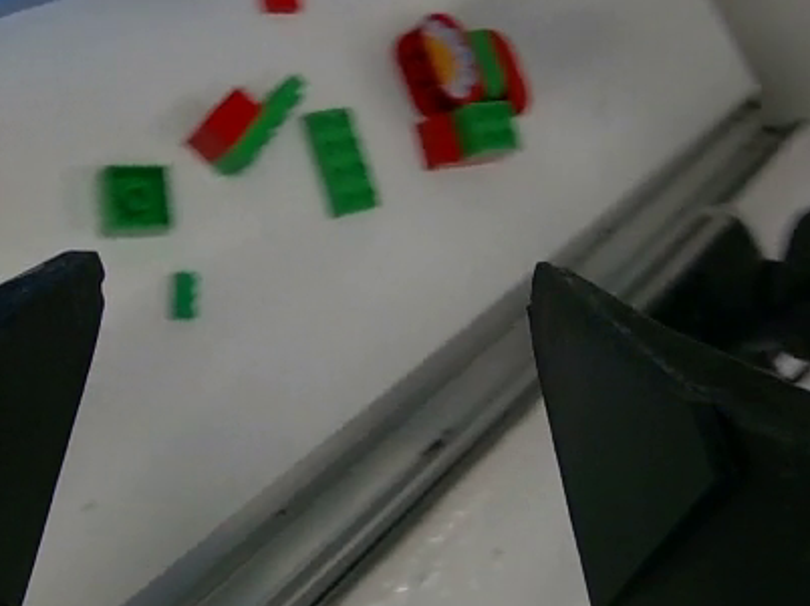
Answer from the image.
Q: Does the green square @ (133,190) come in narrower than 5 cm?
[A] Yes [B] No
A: A
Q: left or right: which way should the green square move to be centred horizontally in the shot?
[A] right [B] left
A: A
